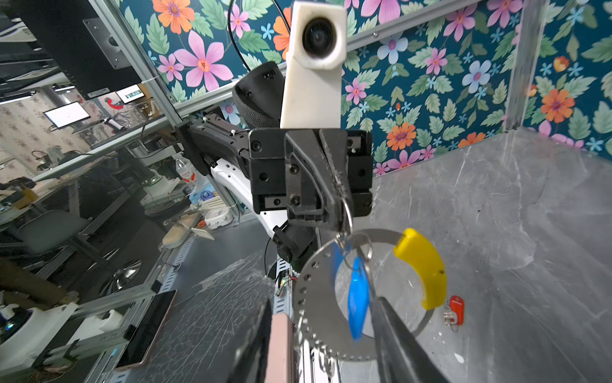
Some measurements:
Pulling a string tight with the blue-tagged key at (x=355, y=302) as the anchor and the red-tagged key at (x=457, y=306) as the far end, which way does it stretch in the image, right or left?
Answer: Right.
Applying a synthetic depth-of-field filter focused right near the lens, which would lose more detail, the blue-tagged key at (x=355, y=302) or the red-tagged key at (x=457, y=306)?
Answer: The red-tagged key.
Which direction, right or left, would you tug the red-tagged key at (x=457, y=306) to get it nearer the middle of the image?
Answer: Left.
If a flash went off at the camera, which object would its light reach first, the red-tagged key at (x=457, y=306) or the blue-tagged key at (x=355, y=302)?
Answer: The blue-tagged key.
